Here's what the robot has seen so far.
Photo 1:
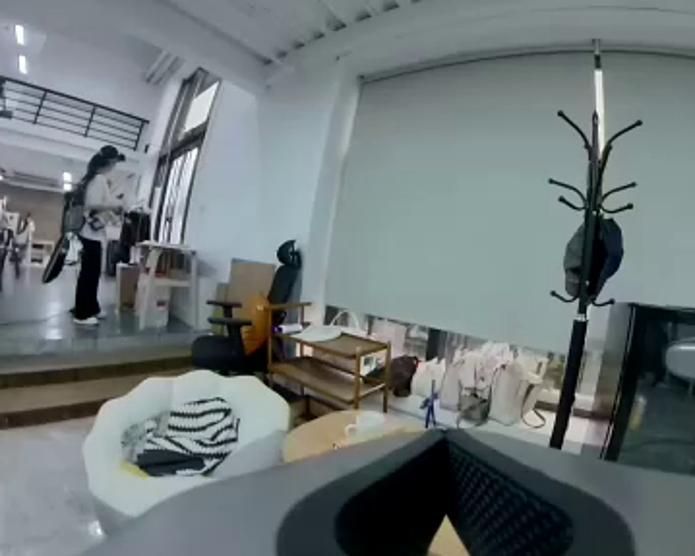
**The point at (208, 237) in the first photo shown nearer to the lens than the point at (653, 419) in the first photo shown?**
no

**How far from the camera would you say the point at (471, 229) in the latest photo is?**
5.0 ft

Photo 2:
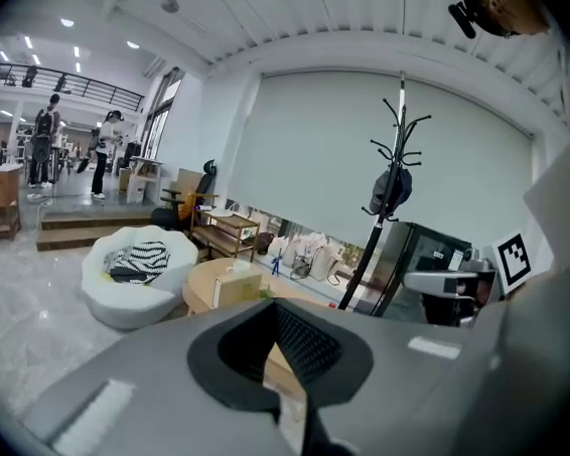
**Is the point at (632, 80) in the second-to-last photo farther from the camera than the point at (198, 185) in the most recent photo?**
no

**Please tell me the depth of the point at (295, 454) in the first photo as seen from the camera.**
2.9 ft

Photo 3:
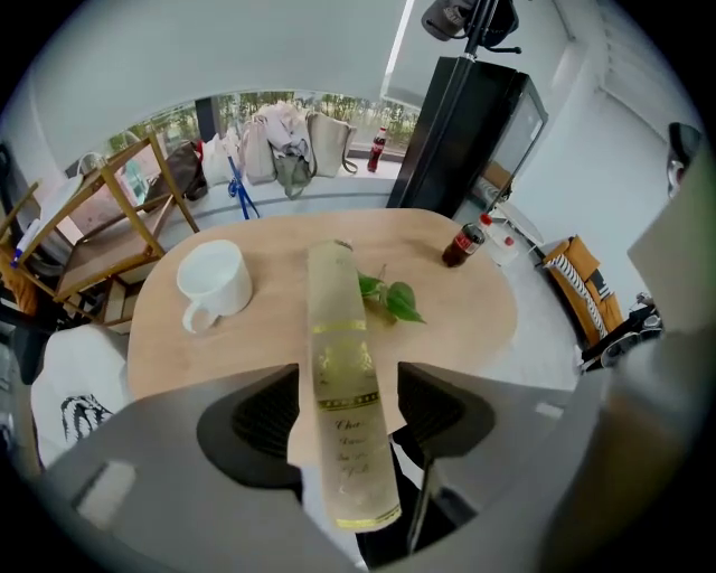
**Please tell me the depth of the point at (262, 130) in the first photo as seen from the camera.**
8.9 ft

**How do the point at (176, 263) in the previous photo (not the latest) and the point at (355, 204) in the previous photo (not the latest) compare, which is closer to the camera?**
the point at (176, 263) in the previous photo (not the latest)

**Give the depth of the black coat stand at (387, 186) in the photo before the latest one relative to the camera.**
2.5 ft

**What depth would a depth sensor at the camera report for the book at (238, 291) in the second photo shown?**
2.0 ft

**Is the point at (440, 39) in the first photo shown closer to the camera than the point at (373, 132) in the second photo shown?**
no

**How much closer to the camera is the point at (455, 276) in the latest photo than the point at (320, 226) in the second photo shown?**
3.4 ft

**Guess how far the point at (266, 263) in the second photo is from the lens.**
4.8 ft

